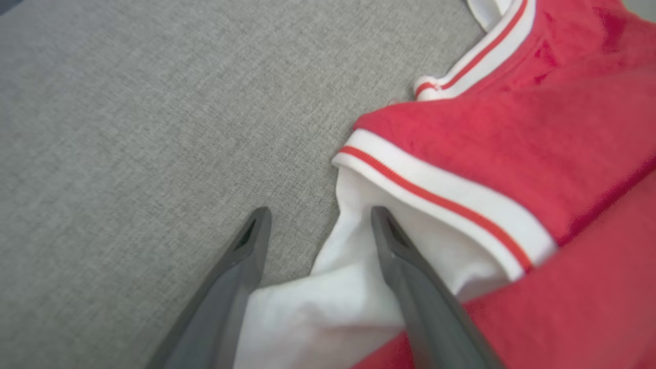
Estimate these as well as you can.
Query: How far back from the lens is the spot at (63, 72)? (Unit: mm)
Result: 84mm
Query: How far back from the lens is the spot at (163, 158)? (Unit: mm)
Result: 87mm
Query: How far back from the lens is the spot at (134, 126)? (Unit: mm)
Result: 86mm
